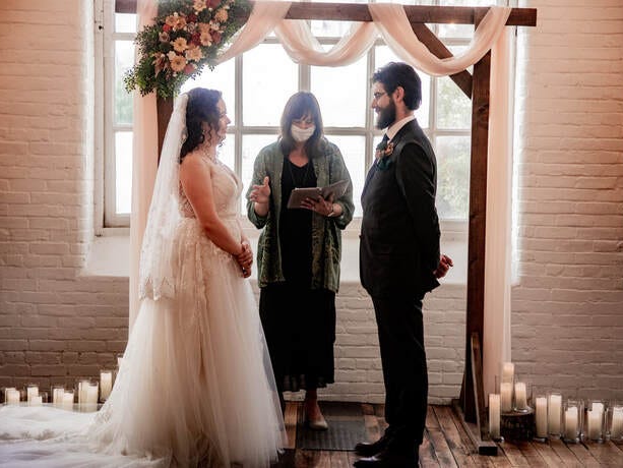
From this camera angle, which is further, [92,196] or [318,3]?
[92,196]

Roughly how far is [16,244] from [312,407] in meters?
1.98

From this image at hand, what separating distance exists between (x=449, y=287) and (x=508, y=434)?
985mm

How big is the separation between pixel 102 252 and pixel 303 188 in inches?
67.0

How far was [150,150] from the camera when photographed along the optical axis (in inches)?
161

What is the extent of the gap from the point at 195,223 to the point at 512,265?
7.02 feet

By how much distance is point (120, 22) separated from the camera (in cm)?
507

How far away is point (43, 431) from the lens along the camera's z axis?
148 inches

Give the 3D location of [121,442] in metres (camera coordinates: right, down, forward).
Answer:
(-0.82, 0.90, 3.53)

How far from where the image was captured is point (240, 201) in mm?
5104

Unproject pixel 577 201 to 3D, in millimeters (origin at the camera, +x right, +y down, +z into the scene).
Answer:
(1545, -186, 4771)

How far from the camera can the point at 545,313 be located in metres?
4.85

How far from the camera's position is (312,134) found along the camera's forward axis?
4.11 m

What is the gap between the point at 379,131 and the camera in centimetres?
512

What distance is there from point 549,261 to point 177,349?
237 cm

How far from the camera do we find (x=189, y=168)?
140 inches

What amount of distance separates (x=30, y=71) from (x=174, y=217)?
1665 mm

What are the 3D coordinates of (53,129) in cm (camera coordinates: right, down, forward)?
(-150, -60, 473)

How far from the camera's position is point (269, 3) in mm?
4021

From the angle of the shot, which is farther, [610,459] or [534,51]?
[534,51]

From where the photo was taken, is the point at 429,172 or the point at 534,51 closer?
the point at 429,172

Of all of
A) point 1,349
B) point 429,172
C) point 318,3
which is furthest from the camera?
point 1,349

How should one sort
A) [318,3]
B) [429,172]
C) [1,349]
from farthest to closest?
1. [1,349]
2. [318,3]
3. [429,172]
